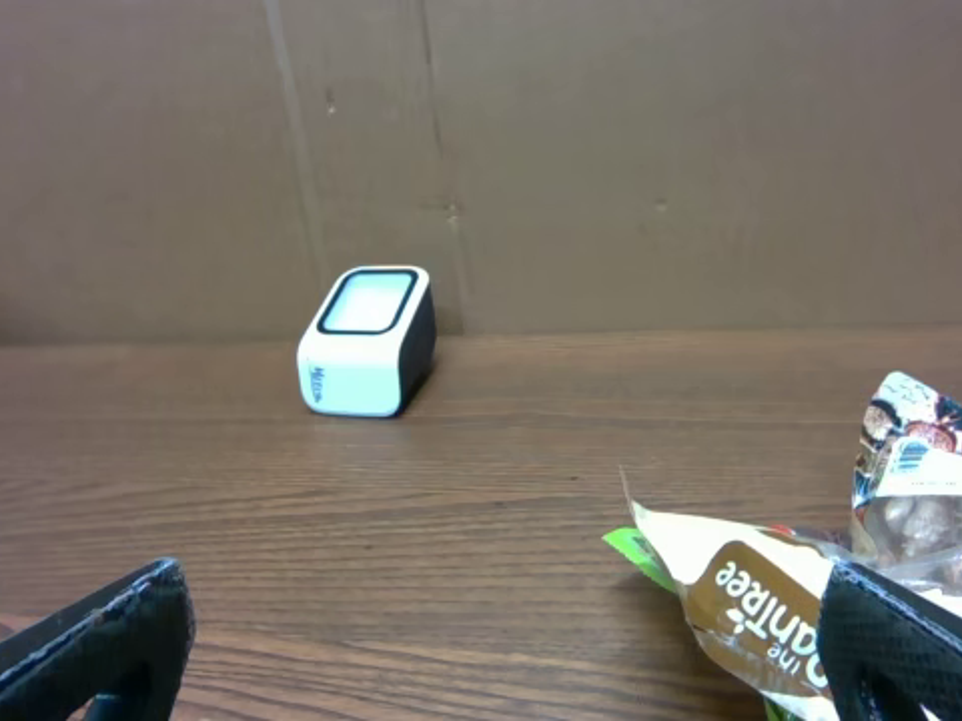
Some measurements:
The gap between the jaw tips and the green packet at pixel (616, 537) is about 23.9 cm.
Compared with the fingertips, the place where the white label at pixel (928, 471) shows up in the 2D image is higher.
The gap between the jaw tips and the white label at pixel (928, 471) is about 24.7 cm.
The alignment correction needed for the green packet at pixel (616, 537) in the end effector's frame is 5.5 cm right and 14.2 cm down.
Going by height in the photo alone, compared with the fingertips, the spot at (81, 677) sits lower.
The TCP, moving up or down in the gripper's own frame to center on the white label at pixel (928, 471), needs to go 8.2 cm down.
